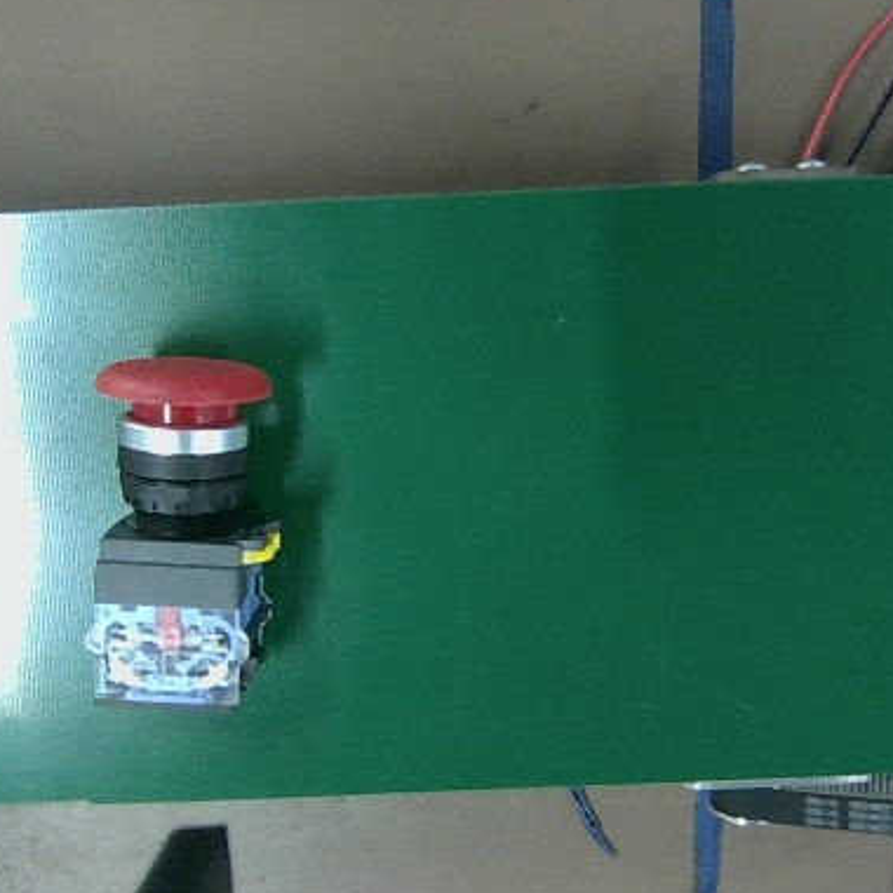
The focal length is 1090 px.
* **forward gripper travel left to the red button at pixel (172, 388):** 9 cm
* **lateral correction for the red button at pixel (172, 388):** left
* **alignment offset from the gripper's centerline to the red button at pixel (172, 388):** 8 cm left / 6 cm up
